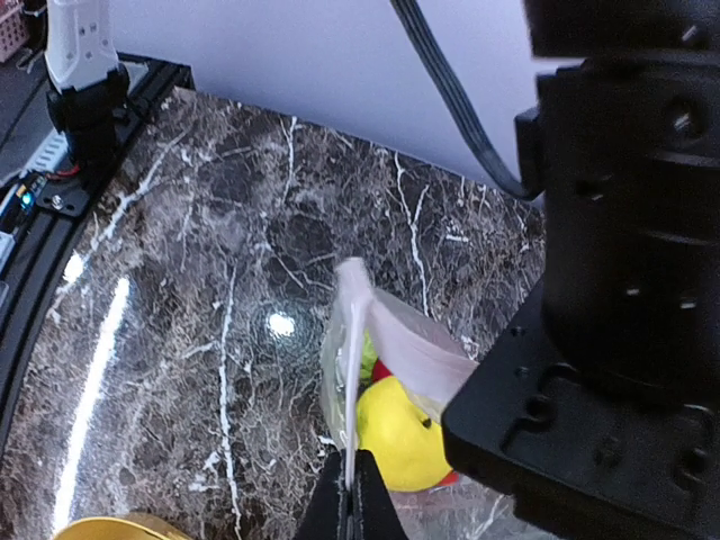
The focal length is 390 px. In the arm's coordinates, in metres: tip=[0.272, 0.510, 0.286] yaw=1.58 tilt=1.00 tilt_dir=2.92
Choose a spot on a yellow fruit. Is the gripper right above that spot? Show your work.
Yellow fruit: pixel (403, 439)
Spot straight below the gripper: (252, 464)
Offset right in the picture ≈ 0.068 m
Offset up in the picture ≈ 0.016 m
Picture right, in the arm's axes = (cos(yaw), sin(yaw)) = (cos(1.58), sin(1.58)) = (-0.009, 1.000)
Picture up, in the arm's axes = (-sin(yaw), cos(yaw)) = (-1.000, -0.009)
Move = offset right × picture right + offset up × picture up = 0.068 × (-0.009, 1.000) + 0.016 × (-1.000, -0.009) = (-0.017, 0.068) m
Goal = tip + move = (0.272, 0.510) + (-0.017, 0.068) = (0.255, 0.578) m
Length of the move = √((-0.017)² + 0.068²) = 0.070 m
Lined up (within 0.02 m)? 0.070 ≥ 0.02, so no
